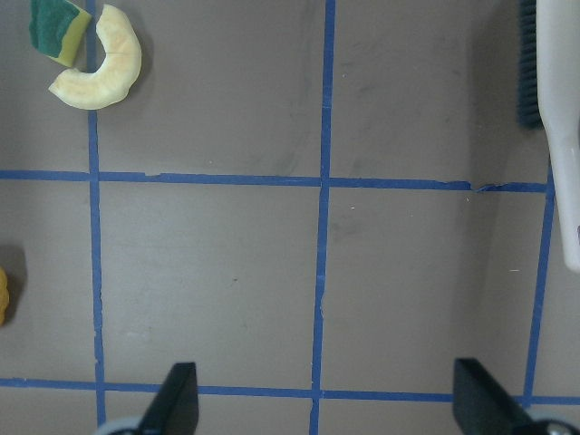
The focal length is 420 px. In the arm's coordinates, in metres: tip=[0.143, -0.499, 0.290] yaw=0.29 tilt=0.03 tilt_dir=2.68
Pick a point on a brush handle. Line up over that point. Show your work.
Brush handle: pixel (556, 15)
Spot straight below the gripper: (310, 251)
Error right in the image ≈ 0.221 m
Error up in the image ≈ 0.219 m
Image right, in the arm's axes = (cos(yaw), sin(yaw)) = (cos(0.29), sin(0.29)) = (0.958, 0.286)
Image up, in the arm's axes = (-sin(yaw), cos(yaw)) = (-0.286, 0.958)
Move = error right × image right + error up × image up = 0.221 × (0.958, 0.286) + 0.219 × (-0.286, 0.958) = (0.149, 0.273) m
New position = tip + move = (0.143, -0.499) + (0.149, 0.273) = (0.292, -0.226) m
Distance to move = √(0.149² + 0.273²) = 0.311 m
Lined up before the move (within 0.02 m)? 0.311 ≥ 0.02, so no
